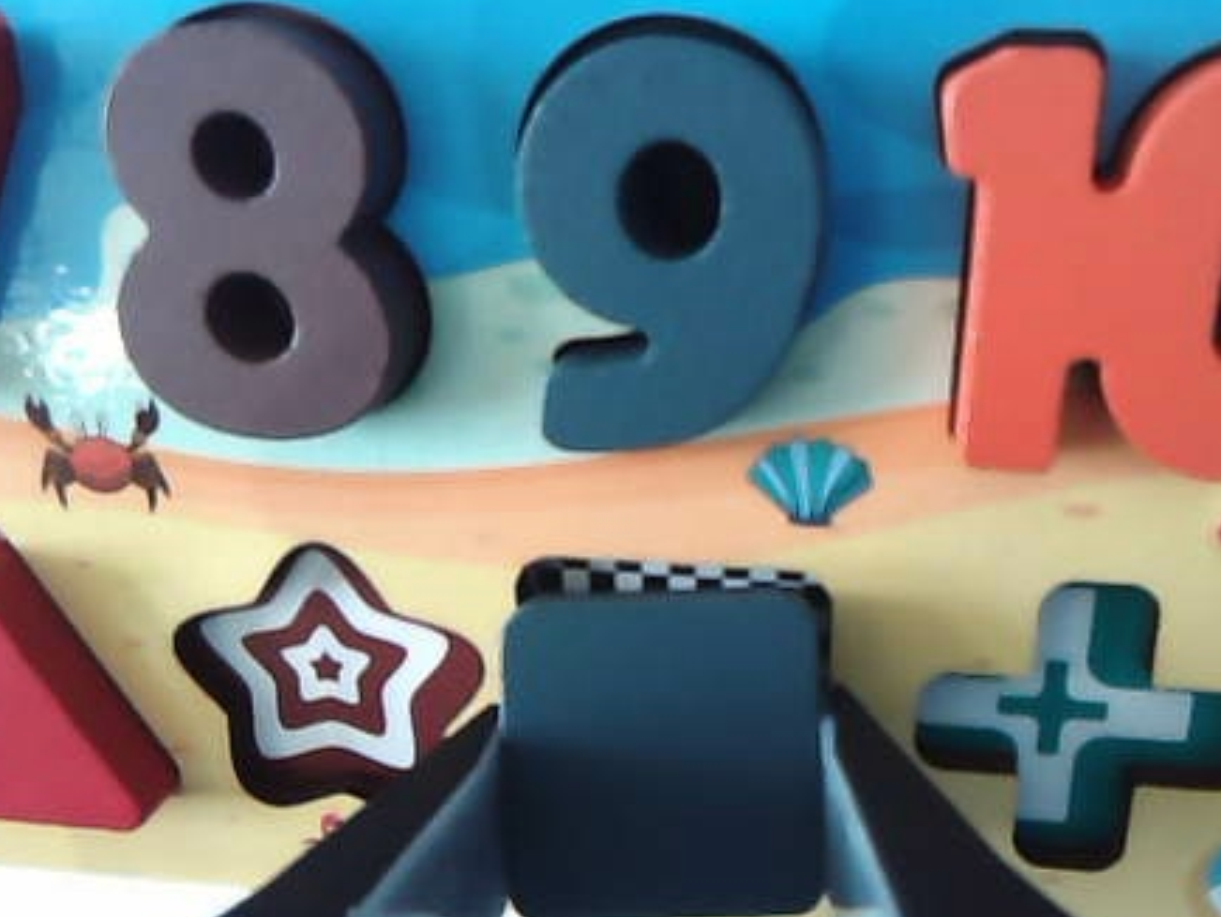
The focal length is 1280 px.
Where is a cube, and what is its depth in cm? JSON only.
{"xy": [665, 744], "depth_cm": 12.0}
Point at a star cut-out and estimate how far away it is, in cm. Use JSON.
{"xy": [327, 670], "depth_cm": 14.3}
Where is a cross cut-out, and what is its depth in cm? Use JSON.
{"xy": [1064, 718], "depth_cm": 13.7}
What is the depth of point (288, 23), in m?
0.111
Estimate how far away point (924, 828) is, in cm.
9.7
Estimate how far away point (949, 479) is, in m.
0.124
